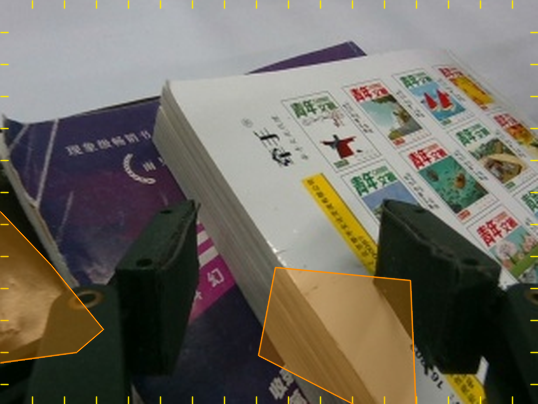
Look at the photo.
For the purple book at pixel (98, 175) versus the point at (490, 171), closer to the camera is the purple book at pixel (98, 175).
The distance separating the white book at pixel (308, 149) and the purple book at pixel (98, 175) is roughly 7 cm.
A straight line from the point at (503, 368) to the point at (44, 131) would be 13 cm long.
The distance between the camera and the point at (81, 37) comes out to 19 cm.
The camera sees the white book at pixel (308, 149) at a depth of 11 cm.
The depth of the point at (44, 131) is 12 cm.
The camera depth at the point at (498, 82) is 28 cm.
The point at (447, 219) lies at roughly 13 cm from the camera.
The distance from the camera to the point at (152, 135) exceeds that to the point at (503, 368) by 8 cm.
